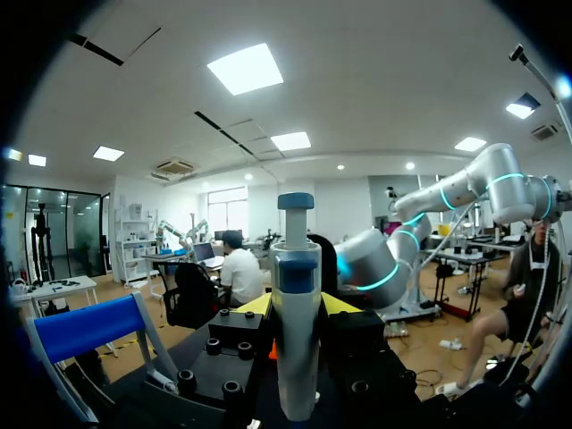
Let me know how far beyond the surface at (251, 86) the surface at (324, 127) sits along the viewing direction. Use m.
1.11

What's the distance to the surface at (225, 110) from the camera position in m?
1.95

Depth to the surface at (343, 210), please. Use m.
5.25

